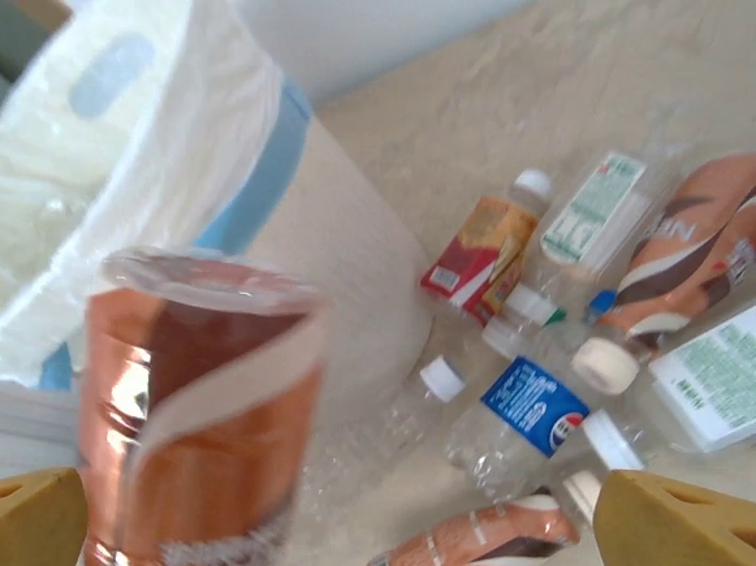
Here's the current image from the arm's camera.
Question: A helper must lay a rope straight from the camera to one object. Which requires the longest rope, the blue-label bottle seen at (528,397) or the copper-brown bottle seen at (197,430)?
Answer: the blue-label bottle

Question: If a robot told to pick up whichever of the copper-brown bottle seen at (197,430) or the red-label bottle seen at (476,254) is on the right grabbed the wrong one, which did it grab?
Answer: the copper-brown bottle

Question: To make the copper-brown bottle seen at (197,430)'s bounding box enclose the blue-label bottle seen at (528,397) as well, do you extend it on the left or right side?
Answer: right

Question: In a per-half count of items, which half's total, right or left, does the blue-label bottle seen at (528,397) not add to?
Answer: left

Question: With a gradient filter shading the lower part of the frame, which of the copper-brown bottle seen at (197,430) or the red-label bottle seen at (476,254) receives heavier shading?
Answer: the copper-brown bottle

